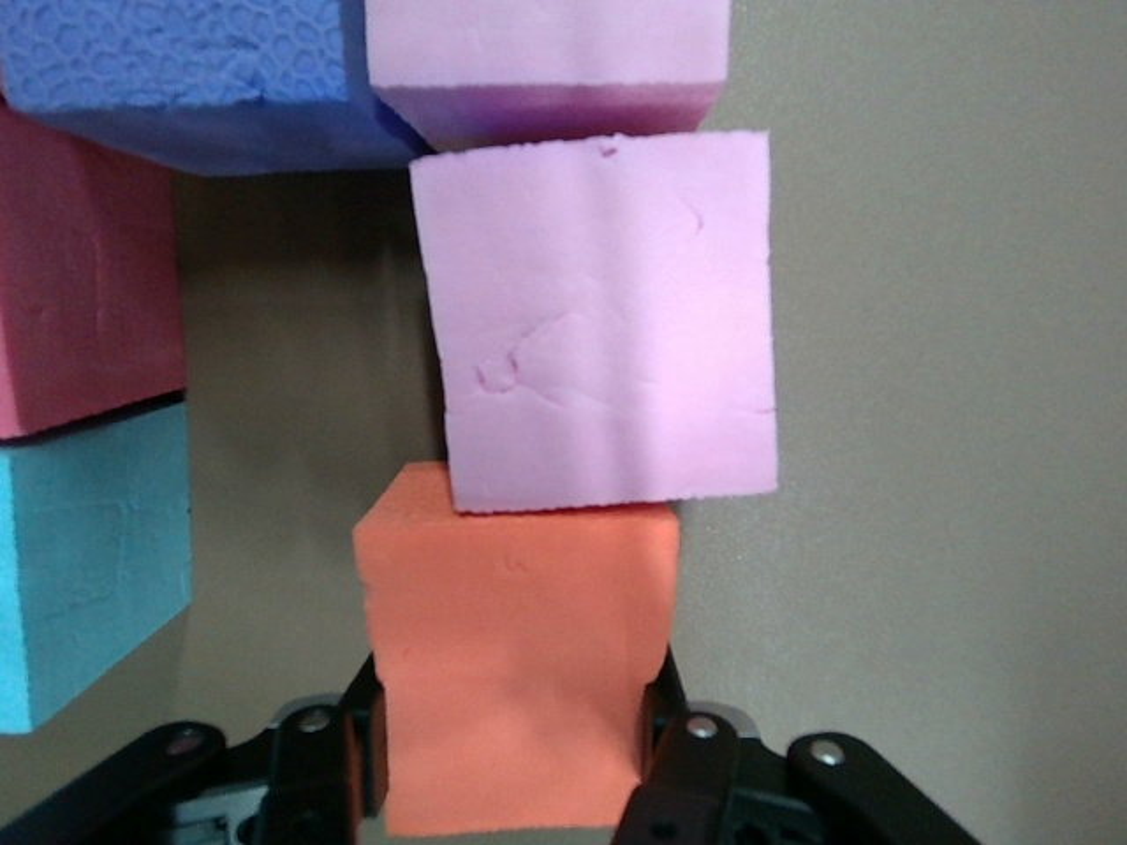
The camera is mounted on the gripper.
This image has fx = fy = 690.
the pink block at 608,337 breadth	2.3 inches
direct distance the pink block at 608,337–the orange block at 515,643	2.3 inches
